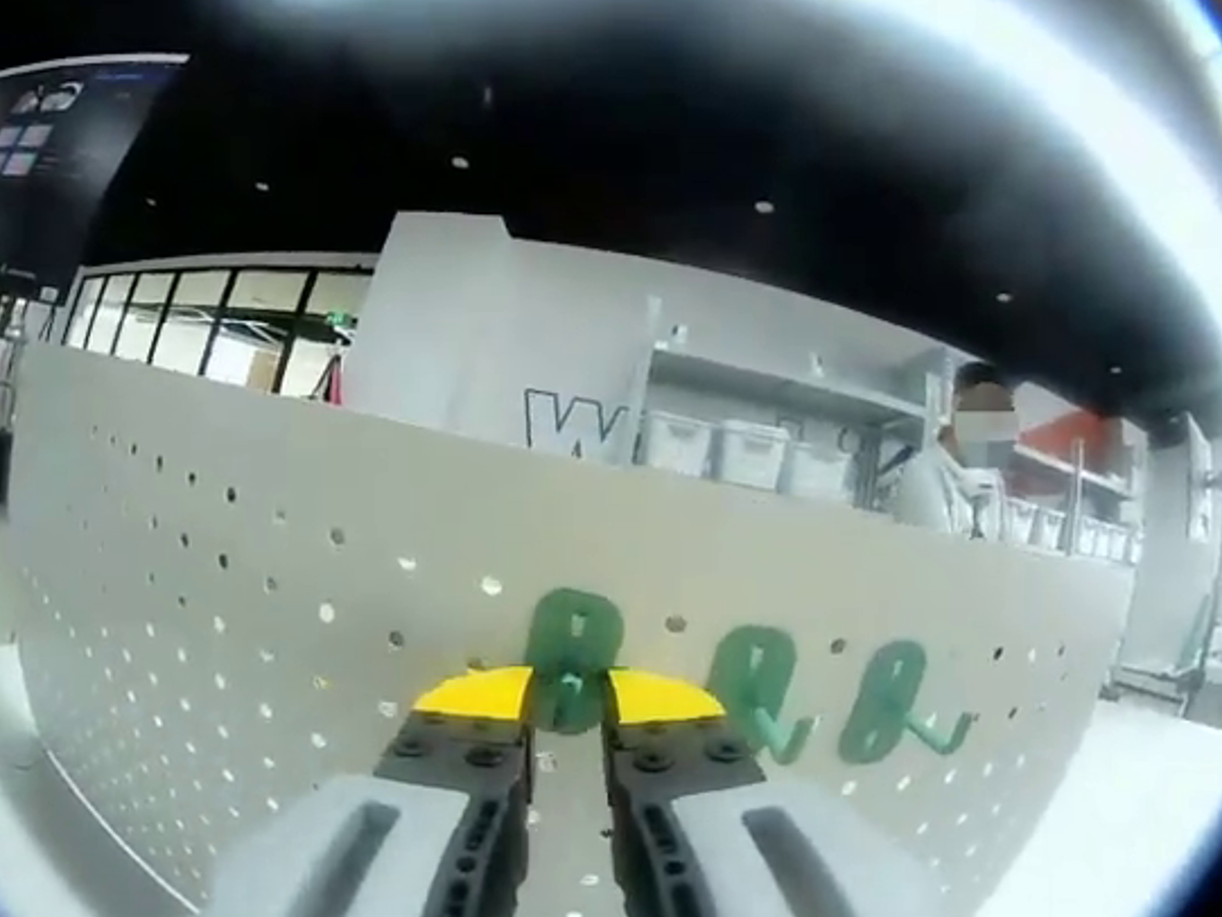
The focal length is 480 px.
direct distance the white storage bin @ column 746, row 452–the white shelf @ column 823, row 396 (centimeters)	59.5
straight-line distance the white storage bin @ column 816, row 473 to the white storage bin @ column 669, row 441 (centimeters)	69.5
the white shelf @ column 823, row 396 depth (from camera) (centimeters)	210.9
